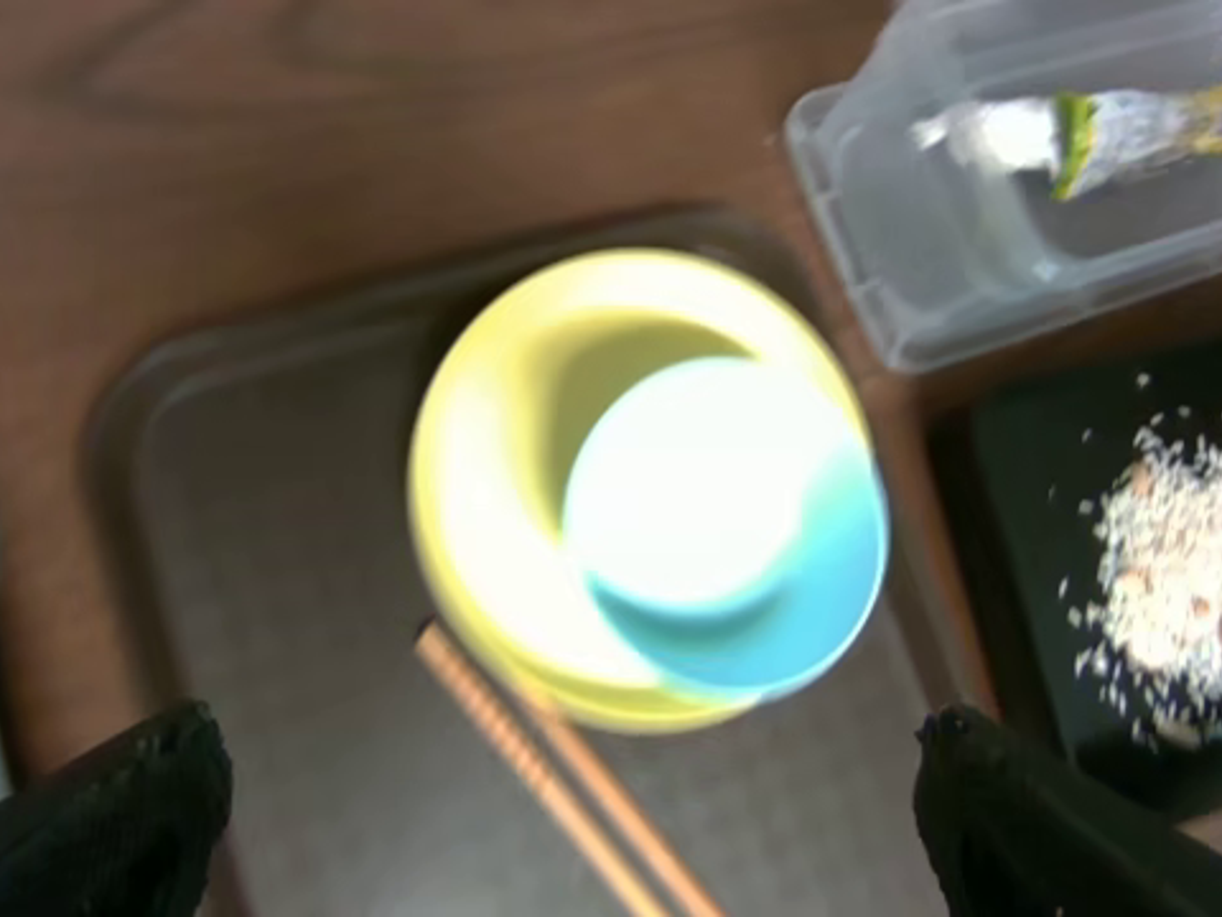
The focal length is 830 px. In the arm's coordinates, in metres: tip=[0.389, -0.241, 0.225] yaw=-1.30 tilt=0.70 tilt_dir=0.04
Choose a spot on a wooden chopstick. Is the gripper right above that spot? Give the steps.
Wooden chopstick: pixel (474, 699)
Where the gripper would land: (445, 677)
Gap right in the picture ≈ 0.011 m
Gap up in the picture ≈ -0.007 m
Picture right, in the arm's axes = (cos(yaw), sin(yaw)) = (cos(-1.30), sin(-1.30)) = (0.267, -0.964)
Picture up, in the arm's axes = (-sin(yaw), cos(yaw)) = (0.964, 0.267)
Move = gap right × picture right + gap up × picture up = 0.011 × (0.267, -0.964) + (-0.007) × (0.964, 0.267) = (-0.004, -0.012) m
Target = tip + move = (0.389, -0.241) + (-0.004, -0.012) = (0.385, -0.253) m
Length of the move = √((-0.004)² + (-0.012)²) = 0.013 m
Lined up (within 0.02 m)? 0.013 < 0.02, so yes
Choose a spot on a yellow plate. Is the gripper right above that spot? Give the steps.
Yellow plate: pixel (627, 309)
Where the gripper would land: (445, 677)
Gap right in the picture ≈ 0.068 m
Gap up in the picture ≈ 0.147 m
Picture right, in the arm's axes = (cos(yaw), sin(yaw)) = (cos(-1.30), sin(-1.30)) = (0.267, -0.964)
Picture up, in the arm's axes = (-sin(yaw), cos(yaw)) = (0.964, 0.267)
Move = gap right × picture right + gap up × picture up = 0.068 × (0.267, -0.964) + 0.147 × (0.964, 0.267) = (0.160, -0.026) m
Target = tip + move = (0.389, -0.241) + (0.160, -0.026) = (0.549, -0.267) m
Length of the move = √(0.160² + (-0.026)²) = 0.162 m
Lined up (within 0.02 m)? 0.162 ≥ 0.02, so no
